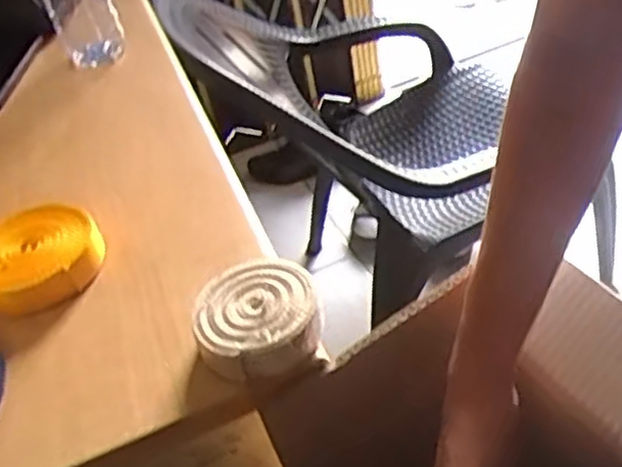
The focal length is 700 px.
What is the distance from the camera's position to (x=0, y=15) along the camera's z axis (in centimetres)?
79.9

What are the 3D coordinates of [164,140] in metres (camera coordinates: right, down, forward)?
(-0.140, -0.091, 0.701)

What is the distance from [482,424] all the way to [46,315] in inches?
12.07

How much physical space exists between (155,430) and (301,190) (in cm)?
129.3

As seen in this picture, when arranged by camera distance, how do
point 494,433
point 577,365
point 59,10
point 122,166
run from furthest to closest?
point 59,10, point 122,166, point 577,365, point 494,433

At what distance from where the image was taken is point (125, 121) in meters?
0.716

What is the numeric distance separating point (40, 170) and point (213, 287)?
287 millimetres

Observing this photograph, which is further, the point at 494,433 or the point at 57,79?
the point at 57,79

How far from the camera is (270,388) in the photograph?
435 millimetres

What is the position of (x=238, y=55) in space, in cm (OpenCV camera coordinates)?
(-12.2, -30.7, 121.9)

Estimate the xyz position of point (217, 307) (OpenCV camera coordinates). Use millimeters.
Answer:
(-58, 46, 456)

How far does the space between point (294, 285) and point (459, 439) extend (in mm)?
139

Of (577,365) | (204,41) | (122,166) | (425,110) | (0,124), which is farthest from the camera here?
(425,110)

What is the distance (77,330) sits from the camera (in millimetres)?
504

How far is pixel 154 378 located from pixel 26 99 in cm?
41.8

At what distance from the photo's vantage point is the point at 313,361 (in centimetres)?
44.7

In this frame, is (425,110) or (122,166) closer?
(122,166)

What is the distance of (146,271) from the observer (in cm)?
53.3

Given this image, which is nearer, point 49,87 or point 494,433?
point 494,433

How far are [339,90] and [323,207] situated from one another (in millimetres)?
638

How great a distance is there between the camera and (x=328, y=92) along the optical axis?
203.7cm

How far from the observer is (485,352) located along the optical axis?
0.426m

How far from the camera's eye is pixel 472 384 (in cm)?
42.0
